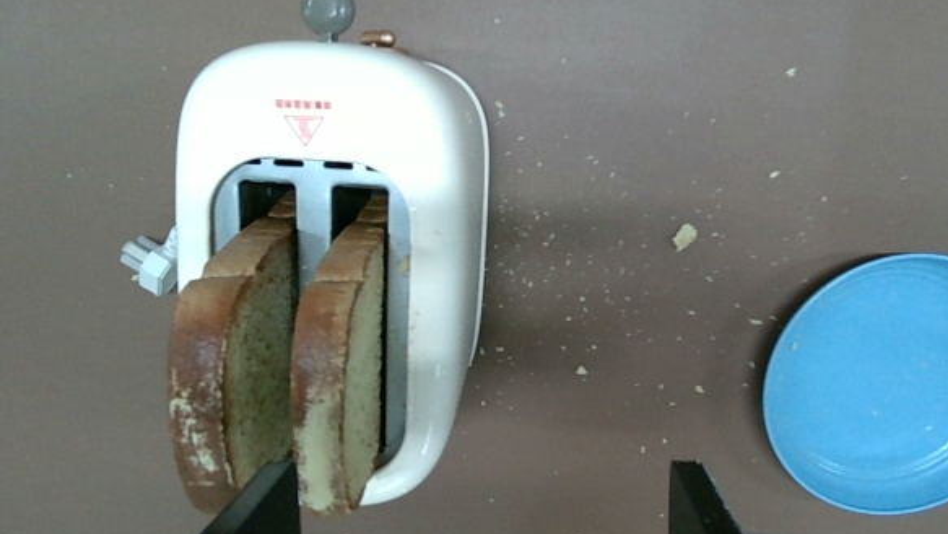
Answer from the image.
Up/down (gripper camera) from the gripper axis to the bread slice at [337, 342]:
Up
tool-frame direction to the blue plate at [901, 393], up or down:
Down
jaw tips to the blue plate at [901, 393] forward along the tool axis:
29.5 cm
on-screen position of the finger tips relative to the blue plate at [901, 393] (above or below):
Below
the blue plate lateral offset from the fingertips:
Right 28.9 cm
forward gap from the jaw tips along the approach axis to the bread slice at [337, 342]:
5.6 cm
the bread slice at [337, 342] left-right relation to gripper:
Left
